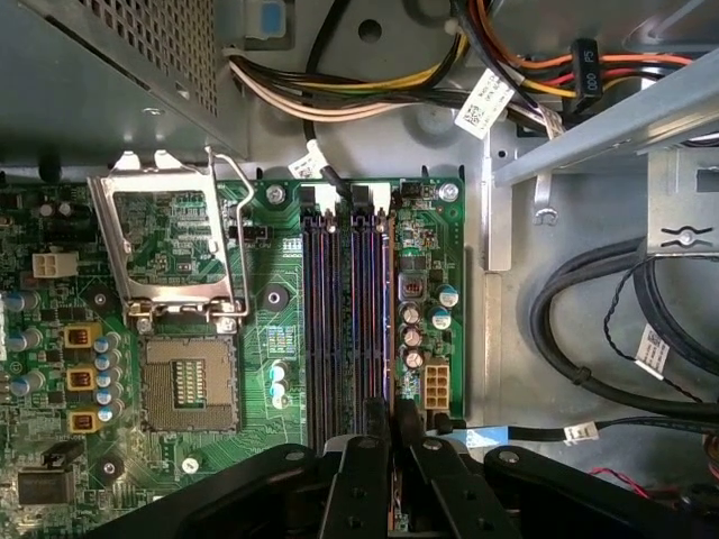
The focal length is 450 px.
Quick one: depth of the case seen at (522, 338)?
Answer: 20.4 centimeters.
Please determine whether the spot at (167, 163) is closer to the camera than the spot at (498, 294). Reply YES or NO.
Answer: YES
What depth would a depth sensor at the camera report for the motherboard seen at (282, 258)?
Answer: It's about 18.7 centimeters away.
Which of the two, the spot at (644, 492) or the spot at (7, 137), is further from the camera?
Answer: The farther one is the spot at (644, 492).
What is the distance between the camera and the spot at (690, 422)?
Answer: The spot at (690, 422) sits about 17.3 centimeters away.
